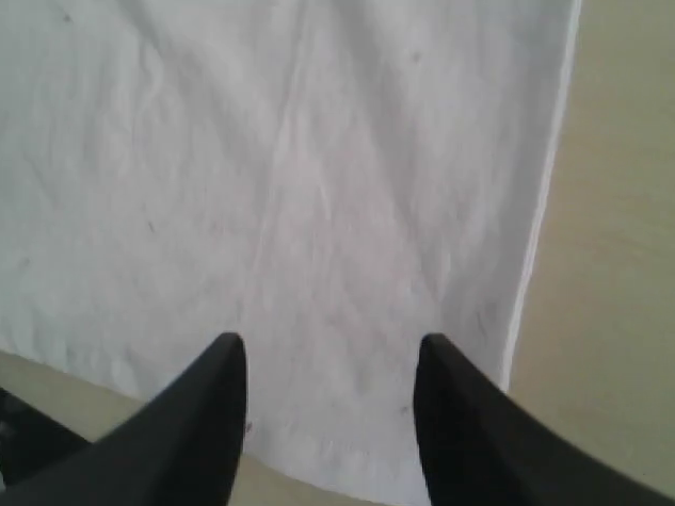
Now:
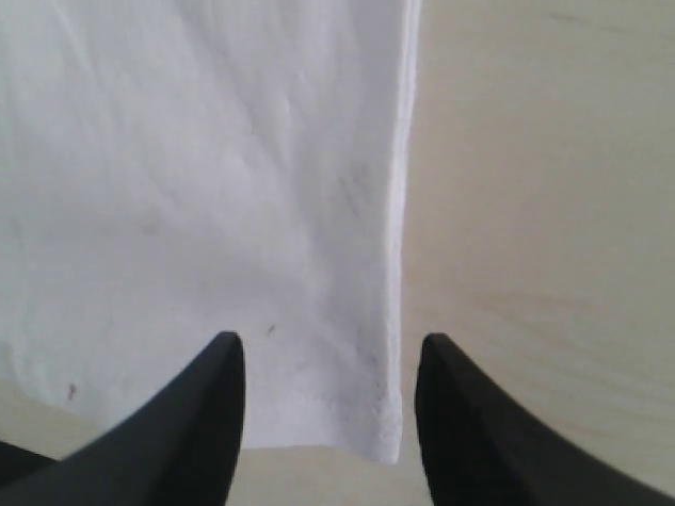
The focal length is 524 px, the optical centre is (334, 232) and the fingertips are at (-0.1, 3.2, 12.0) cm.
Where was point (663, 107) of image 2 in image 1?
out of view
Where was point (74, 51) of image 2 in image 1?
[323, 208]
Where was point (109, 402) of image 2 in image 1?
[275, 441]
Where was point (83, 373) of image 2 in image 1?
[262, 416]
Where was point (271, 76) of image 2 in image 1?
[442, 241]
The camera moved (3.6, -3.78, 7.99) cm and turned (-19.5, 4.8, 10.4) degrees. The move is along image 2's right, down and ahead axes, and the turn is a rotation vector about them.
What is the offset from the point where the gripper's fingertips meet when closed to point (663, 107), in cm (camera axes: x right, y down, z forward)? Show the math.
In image 1: out of view, so can't triangulate
Depth ≈ 11.4 cm
Right of the camera = (x − centre x) × depth ÷ focal length = (663 − 334) × 11.4 ÷ 524 = 7.2 cm
Down from the camera = (y − centre y) × depth ÷ focal length = (107 − 232) × 11.4 ÷ 524 = -2.7 cm
From the fingertips = (right, down, depth) − fingertips = (7.2, -2.7, 11.4) − (-0.1, 3.2, 12.0) = (7.3, -5.9, -0.6) cm
Between the fingers? no
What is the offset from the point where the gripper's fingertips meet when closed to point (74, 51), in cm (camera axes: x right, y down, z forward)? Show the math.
In image 1: (323, 208)
Lens distortion: small
Without the rotation = (323, 208) rotated by (19.5, -4.8, -10.4) degrees = (254, 26)
Disparity in x = 254 − 74 = 180 px
Pixels from centre = 254 − 334 = -80 px
Depth = (focal length × move right − pixels from centre × move ahead) ÷ disparity = (524 × 3.6 − (-80) × 7.99) ÷ 180 = (1886.4 − (-639.2)) ÷ 180 = 2525.6 ÷ 180 = 14.0 cm
Right of the camera = (x − centre x) × depth ÷ focal length = (74 − 334) × 14.0 ÷ 524 = -6.9 cm
Down from the camera = (y − centre y) × depth ÷ focal length = (51 − 232) × 14.0 ÷ 524 = -4.8 cm
From the fingertips = (right, down, depth) − fingertips = (-6.9, -4.8, 14.0) − (-0.1, 3.2, 12.0) = (-6.8, -8.0, 2.0) cm
Between the fingers? no
